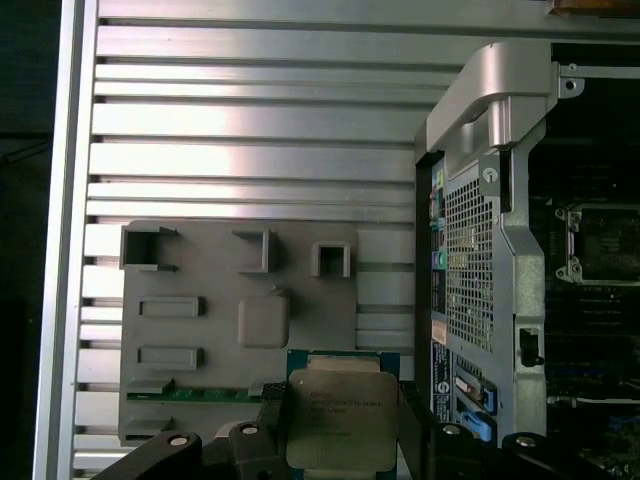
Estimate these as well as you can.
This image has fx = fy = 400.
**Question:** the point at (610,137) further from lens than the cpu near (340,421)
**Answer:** yep

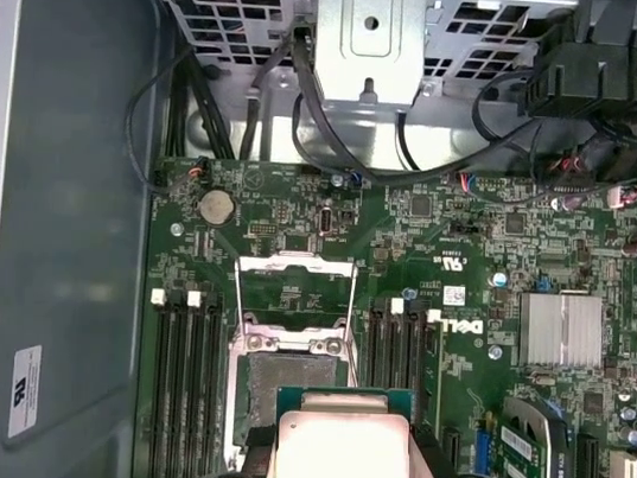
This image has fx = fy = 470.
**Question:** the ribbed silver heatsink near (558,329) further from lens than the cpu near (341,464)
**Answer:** yep

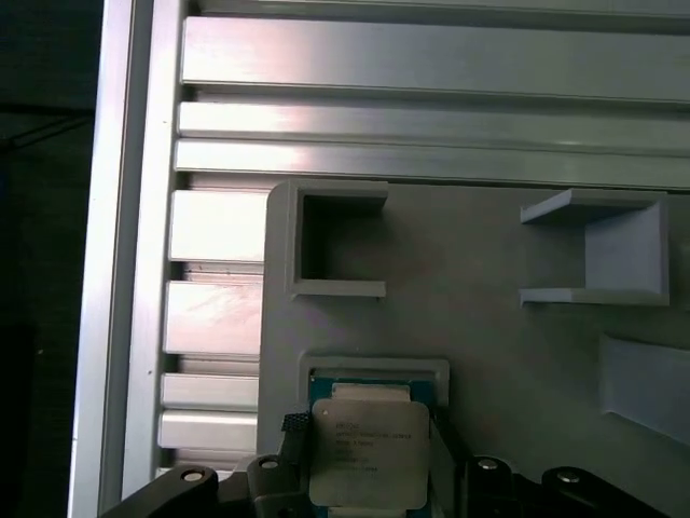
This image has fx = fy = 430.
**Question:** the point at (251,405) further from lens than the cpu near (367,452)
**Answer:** yep

